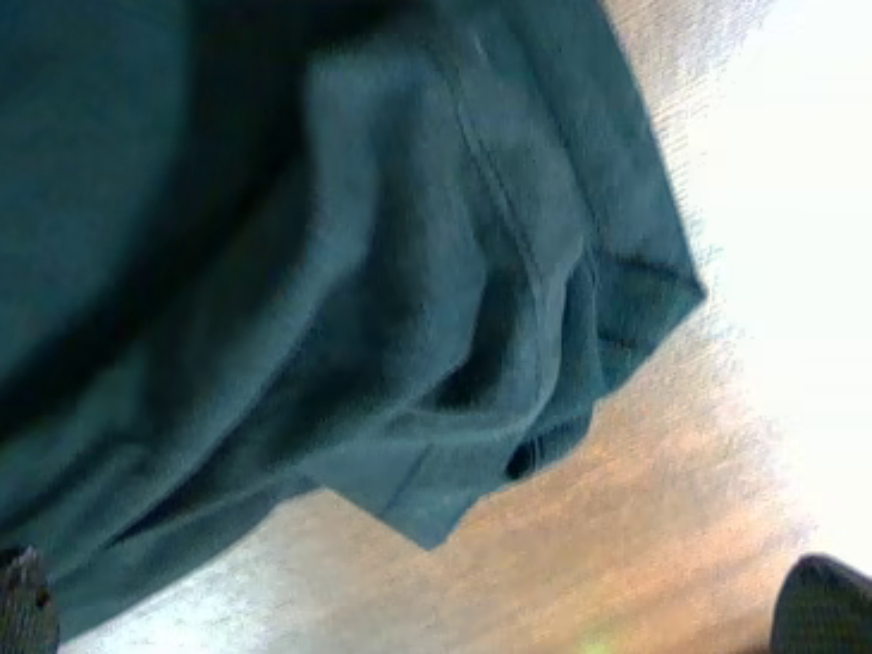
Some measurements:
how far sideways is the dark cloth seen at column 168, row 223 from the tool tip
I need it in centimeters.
left: 7.5
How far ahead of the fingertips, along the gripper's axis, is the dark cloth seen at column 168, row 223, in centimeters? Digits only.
15.0
